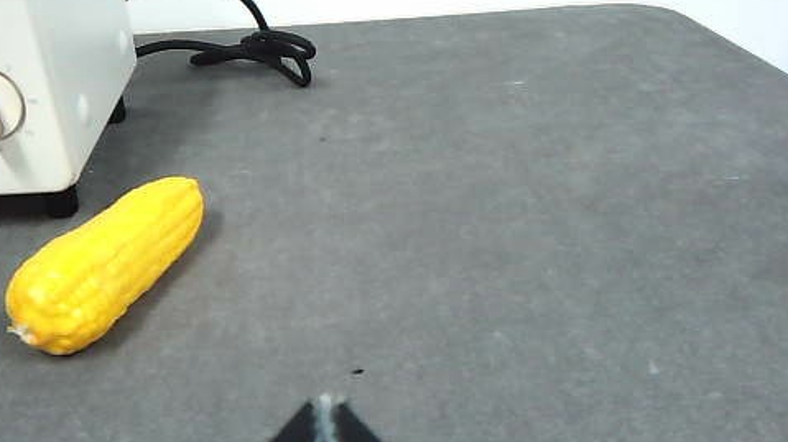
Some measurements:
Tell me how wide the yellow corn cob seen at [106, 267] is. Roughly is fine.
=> 4 cm.
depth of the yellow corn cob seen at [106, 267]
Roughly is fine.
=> 33 cm.
